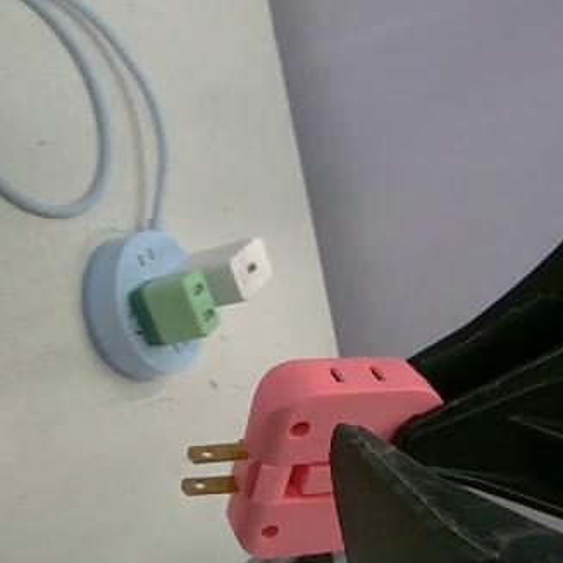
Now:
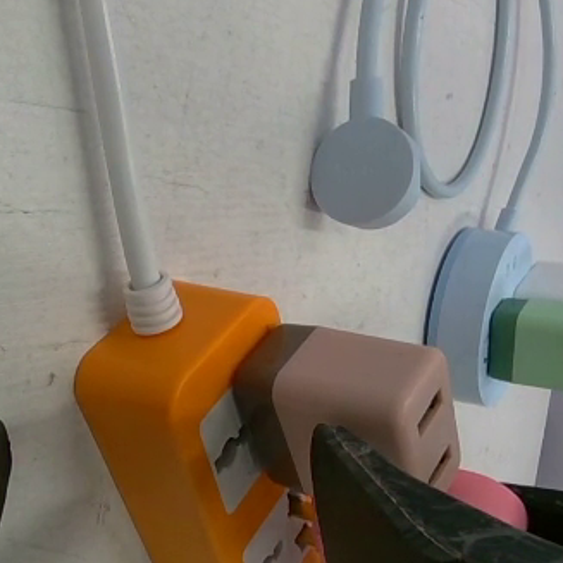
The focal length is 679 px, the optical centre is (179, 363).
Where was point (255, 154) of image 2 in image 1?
out of view
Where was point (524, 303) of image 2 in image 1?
[152, 280]
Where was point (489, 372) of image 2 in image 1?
[150, 342]
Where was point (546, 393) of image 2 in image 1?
hidden
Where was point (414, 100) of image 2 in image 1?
out of view
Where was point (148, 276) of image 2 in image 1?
out of view
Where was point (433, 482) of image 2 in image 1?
on the gripper
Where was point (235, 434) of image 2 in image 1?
out of view
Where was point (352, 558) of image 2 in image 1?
on the gripper
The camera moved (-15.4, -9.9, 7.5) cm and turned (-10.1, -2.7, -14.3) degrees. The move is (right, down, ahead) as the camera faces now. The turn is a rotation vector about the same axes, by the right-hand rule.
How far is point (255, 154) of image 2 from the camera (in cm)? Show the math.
Same point in image 1: out of view, so can't triangulate
Depth ≈ 21.1 cm
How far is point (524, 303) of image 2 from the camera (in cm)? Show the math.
Same point in image 1: (152, 280)
Lens distortion: small
Corrected for the turn = (152, 280) rotated by (10.1, 2.7, 14.3) degrees = (221, 155)
Parallax in x = 221 − 524 = -303 px
Pixels from centre = 221 − 179 = 42 px
Depth = (focal length × move right − pixels from centre × move ahead) ÷ parallax = (679 × (-15.4) − 42 × 7.5) ÷ (-303) = (-10456.6 − 315) ÷ (-303) = -10771.6 ÷ (-303) = 35.5 cm
